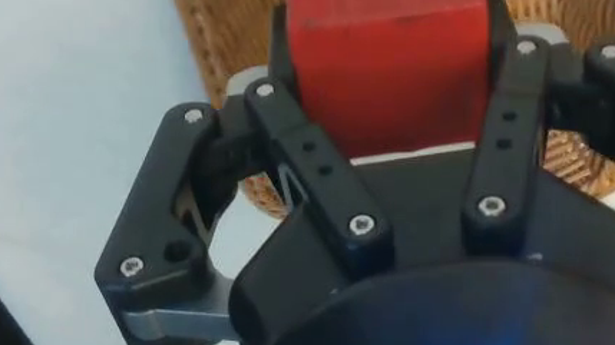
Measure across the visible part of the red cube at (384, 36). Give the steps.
Physical span ≈ 4.2 cm
Edge pixels: (290, 51), (489, 21)
Span in pixels = √((489 − 290)² + (51 − 21)²) = 201 px
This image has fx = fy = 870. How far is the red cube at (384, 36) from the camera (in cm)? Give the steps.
Distance from the camera = focal length × physical span / span in pixels = 870 × 4.2 / 201 = 18.2 cm
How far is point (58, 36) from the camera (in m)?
0.482
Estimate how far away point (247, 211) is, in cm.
57.2
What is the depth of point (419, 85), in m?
0.192
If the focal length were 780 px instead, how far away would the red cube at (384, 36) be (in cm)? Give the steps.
Distance from the camera = focal length × physical span / span in pixels = 780 × 4.2 / 201 = 16.3 cm
